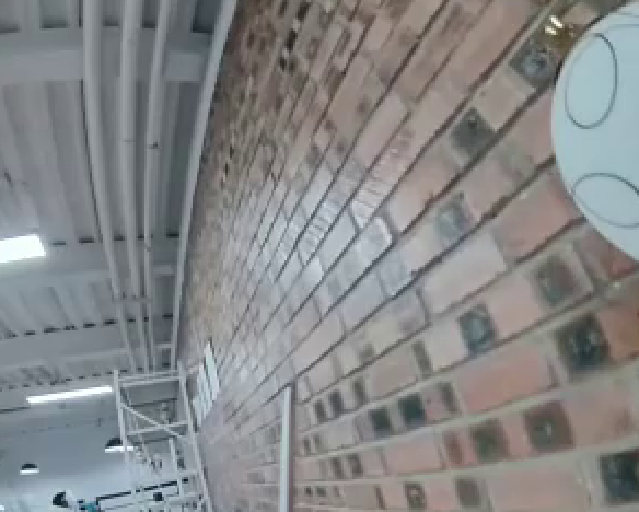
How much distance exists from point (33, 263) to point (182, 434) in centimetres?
200.9

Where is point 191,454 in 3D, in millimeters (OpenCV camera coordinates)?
(-1166, 1748, 2468)

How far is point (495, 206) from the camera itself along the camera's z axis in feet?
1.094

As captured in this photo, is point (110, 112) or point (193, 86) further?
point (193, 86)

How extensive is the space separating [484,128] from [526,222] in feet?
0.368

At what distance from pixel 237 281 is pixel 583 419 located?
1.041 m

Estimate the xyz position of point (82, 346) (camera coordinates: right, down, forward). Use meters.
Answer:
(-2.859, 0.952, 3.291)

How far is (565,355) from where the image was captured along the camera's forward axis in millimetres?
256

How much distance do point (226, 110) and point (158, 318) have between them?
302.9cm

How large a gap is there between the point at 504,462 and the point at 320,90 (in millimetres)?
661

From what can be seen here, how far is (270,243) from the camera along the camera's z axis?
856 millimetres

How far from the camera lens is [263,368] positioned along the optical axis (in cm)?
91.8

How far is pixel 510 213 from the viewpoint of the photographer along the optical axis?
31.8 cm

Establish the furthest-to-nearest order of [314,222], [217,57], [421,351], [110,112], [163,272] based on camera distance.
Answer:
[163,272], [110,112], [217,57], [314,222], [421,351]

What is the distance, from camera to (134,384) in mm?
2427

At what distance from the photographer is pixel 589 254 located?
24.9 centimetres

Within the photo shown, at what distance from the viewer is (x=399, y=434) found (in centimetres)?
43.1

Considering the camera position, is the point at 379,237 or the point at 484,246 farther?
the point at 379,237

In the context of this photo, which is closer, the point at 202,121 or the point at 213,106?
the point at 213,106

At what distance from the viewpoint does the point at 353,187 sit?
0.548 m

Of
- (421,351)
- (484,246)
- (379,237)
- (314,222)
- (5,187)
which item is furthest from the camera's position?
(5,187)

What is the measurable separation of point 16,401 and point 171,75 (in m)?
4.760

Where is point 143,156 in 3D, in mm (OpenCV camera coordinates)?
(-944, -587, 1715)
